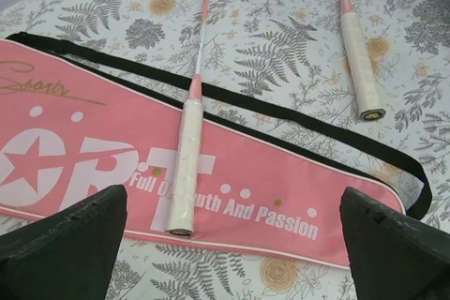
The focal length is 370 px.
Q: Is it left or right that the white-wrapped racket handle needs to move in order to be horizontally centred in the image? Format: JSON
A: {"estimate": "left"}
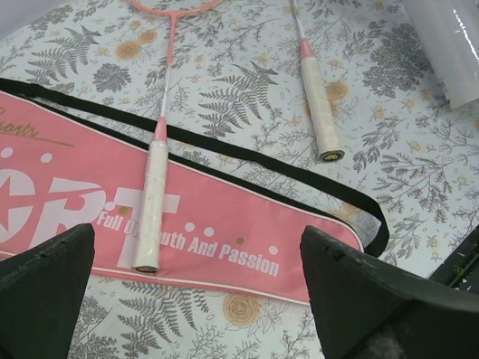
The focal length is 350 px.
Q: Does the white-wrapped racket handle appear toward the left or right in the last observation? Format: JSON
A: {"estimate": "right"}
